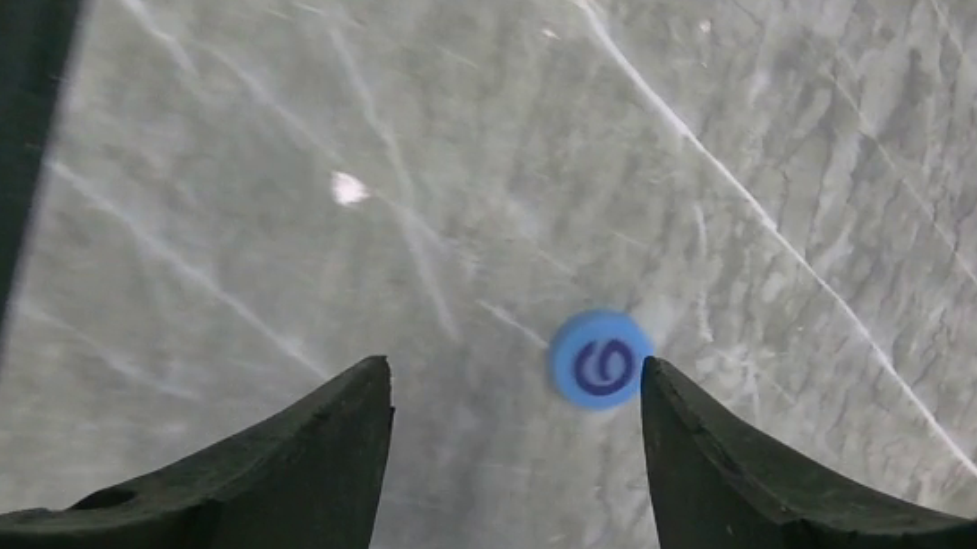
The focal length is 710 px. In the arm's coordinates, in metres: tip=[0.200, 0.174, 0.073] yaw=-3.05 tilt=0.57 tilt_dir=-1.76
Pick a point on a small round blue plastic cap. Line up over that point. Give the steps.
Small round blue plastic cap: at (598, 353)
Where the gripper would land: (484, 281)
Error right in the picture ≈ 0.035 m
Error up in the picture ≈ -0.025 m
Picture right, in the arm's axes = (cos(yaw), sin(yaw)) = (cos(-3.05), sin(-3.05)) = (-0.996, -0.091)
Picture up, in the arm's axes = (-sin(yaw), cos(yaw)) = (0.091, -0.996)
Move = error right · picture right + error up · picture up = 0.035 · (-0.996, -0.091) + (-0.025) · (0.091, -0.996) = (-0.037, 0.022) m
Target = tip + move = (0.200, 0.174) + (-0.037, 0.022) = (0.163, 0.196) m
Distance to move = √((-0.037)² + 0.022²) = 0.043 m
Lined up before moving (within 0.02 m)? 0.043 ≥ 0.02, so no
